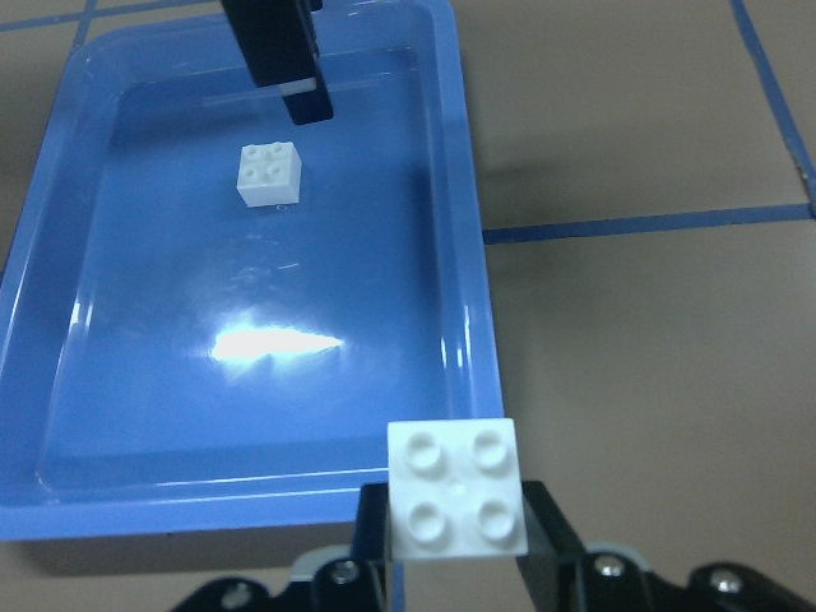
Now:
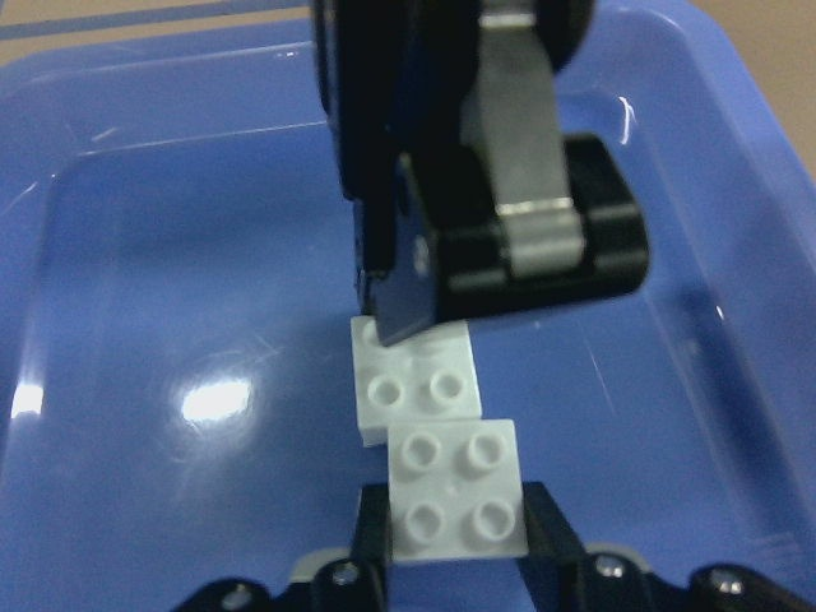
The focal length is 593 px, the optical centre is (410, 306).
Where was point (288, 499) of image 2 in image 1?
[214, 225]
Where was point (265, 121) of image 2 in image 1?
[229, 62]
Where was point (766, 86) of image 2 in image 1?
[504, 39]
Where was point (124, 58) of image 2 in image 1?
[157, 29]
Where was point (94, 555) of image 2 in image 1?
[132, 244]
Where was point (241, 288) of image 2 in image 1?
[206, 142]
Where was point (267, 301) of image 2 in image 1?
[217, 147]
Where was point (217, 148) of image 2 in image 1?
[204, 76]
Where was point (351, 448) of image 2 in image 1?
[243, 207]
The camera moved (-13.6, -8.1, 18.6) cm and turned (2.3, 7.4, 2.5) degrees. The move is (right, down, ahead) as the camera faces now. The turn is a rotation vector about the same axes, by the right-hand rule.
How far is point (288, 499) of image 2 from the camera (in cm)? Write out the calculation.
In image 1: (214, 225)
Lens distortion: small
Corrected for the turn = (214, 225) rotated by (-2.3, -7.4, -2.5) degrees = (123, 256)
Disparity in y = 256 - 499 = -243 px
Pixels from centre = 256 - 306 = -50 px
Depth = (focal length · move down - pixels from centre · move ahead) / disparity = (593 · (-8.1) - (-50) · 18.6) / (-243) = (-4803.3 - (-930)) / (-243) = -3873.3 / (-243) = 15.9 cm
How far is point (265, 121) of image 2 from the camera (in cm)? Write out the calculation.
In image 1: (229, 62)
Lens distortion: small
Corrected for the turn = (229, 62) rotated by (-2.3, -7.4, -2.5) degrees = (134, 88)
Disparity in x = 134 - 265 = -131 px
Pixels from centre = 134 - 410 = -276 px
Depth = (focal length · move right - pixels from centre · move ahead) / disparity = (593 · (-13.6) - (-276) · 18.6) / (-131) = (-8064.8 - (-5133.6)) / (-131) = -2931.2 / (-131) = 22.4 cm
